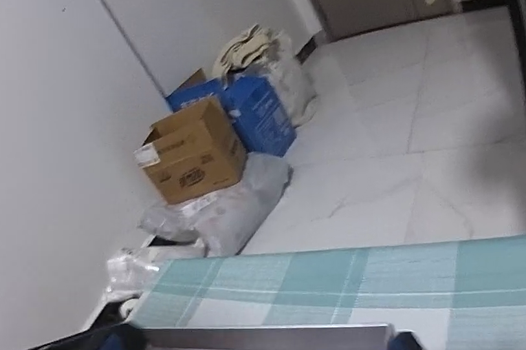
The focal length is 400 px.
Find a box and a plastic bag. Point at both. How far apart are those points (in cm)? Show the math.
Box: pixel (192, 155), depth ~ 112.5 cm
Plastic bag: pixel (228, 216), depth ~ 109.8 cm
Difference in the image plane ~ 20.6 cm
Depth difference = 112.5 - 109.8 = 2.7 cm
Straight-line distance = sqrt(difference in the image plane**2 + depth difference**2) = sqrt(20.6**2 + 2.7**2) = 20.8 cm
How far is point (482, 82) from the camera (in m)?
1.204
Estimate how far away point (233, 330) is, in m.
0.228
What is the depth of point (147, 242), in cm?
124.9
